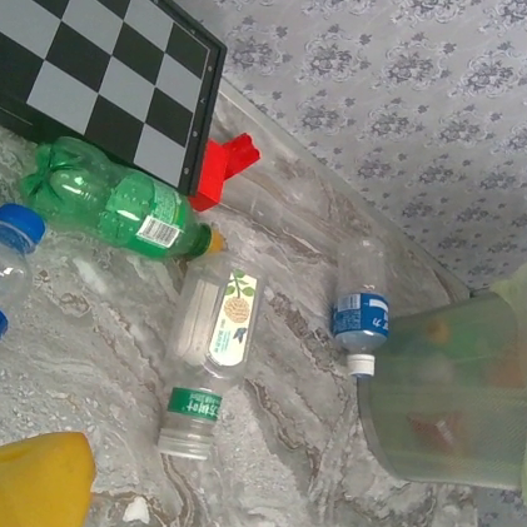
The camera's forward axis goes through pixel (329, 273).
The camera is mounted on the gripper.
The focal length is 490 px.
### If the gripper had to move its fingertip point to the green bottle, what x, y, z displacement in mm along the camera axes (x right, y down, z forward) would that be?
(-166, -89, 232)

